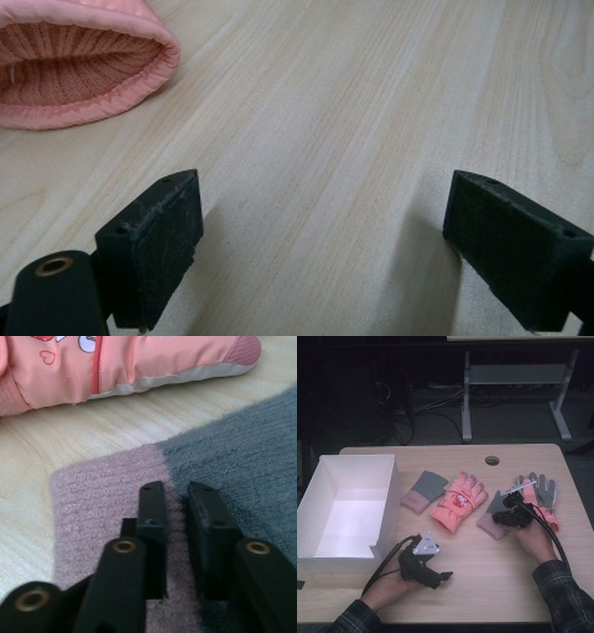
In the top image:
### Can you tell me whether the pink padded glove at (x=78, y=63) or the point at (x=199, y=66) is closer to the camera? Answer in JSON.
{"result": "pink padded glove at (x=78, y=63)"}

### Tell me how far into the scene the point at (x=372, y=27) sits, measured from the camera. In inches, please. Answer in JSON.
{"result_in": 6}

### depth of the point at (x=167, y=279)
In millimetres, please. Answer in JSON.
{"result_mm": 70}

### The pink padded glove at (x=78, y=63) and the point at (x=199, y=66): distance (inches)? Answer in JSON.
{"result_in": 2}

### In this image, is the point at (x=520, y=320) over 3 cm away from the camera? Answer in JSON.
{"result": true}

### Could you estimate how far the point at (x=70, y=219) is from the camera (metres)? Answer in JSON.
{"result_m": 0.10}

